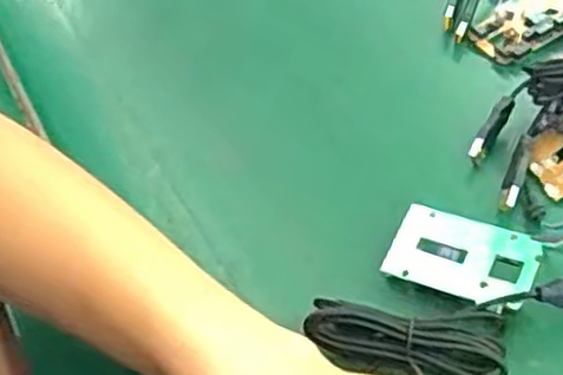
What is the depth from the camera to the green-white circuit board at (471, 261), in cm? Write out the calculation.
Edge pixels: (392, 239), (535, 283)
Physical size across the view ≈ 8.0 cm
Size in pixels = √((535 - 392)² + (283 - 239)²) = 150 px
Focal length ≈ 810 px
Distance from the camera = focal length · physical size / size in pixels = 810 · 8.0 / 150 = 43.2 cm
